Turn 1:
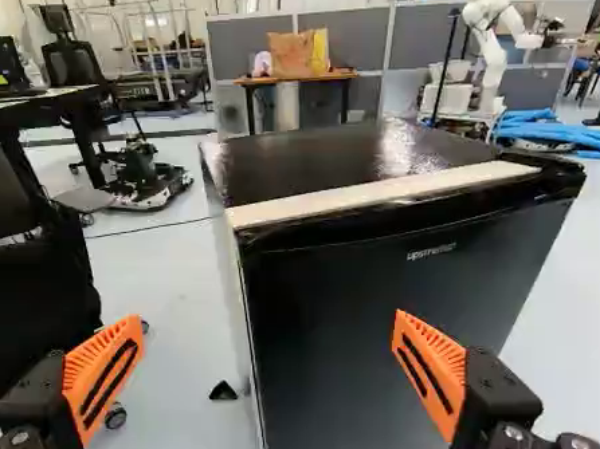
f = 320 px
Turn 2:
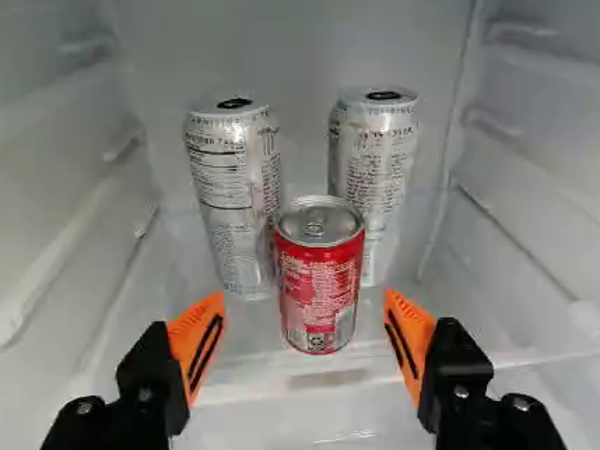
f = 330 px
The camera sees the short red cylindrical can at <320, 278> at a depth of 19.1 centimetres.
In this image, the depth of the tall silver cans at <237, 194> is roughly 22.1 centimetres.
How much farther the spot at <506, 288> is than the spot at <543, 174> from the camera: 5.0 centimetres.
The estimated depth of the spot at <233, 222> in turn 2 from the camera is 23.2 centimetres.
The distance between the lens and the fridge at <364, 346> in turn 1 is 44.9 centimetres.
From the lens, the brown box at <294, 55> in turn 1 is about 256.8 centimetres away.
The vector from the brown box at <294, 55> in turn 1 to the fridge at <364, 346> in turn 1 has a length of 257.4 centimetres.
